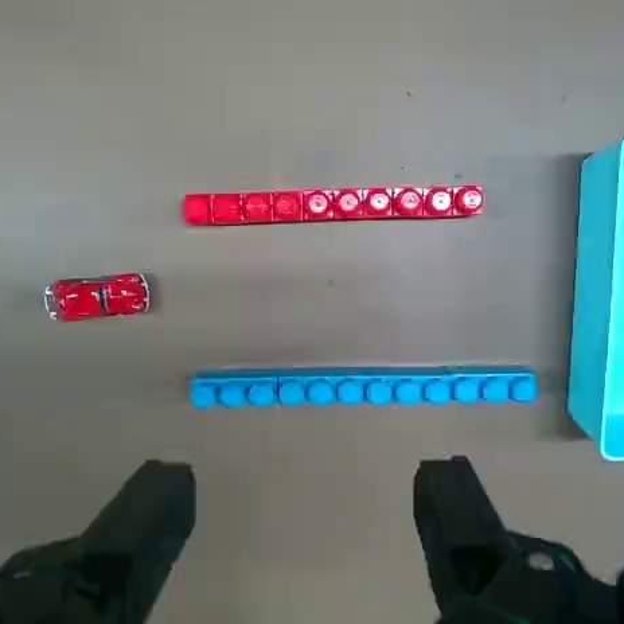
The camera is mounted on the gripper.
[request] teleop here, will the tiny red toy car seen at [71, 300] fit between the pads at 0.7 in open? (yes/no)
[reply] no
